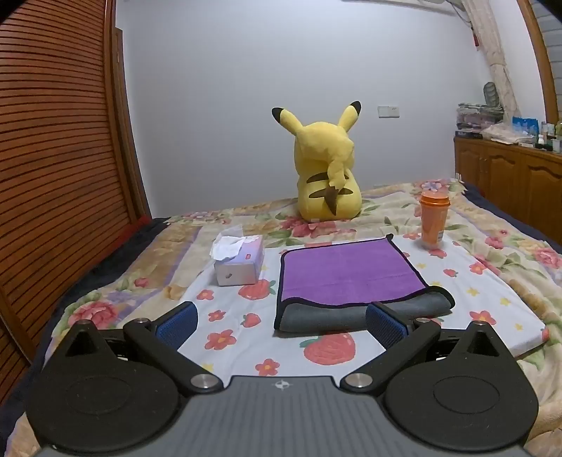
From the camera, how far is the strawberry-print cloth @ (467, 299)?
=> The strawberry-print cloth @ (467, 299) sits about 38.6 centimetres away.
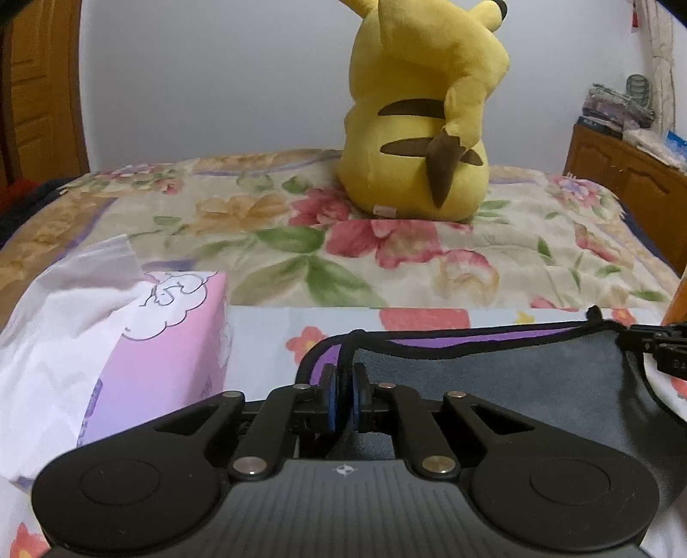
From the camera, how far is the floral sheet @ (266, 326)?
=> The floral sheet @ (266, 326) sits about 22.7 centimetres away.
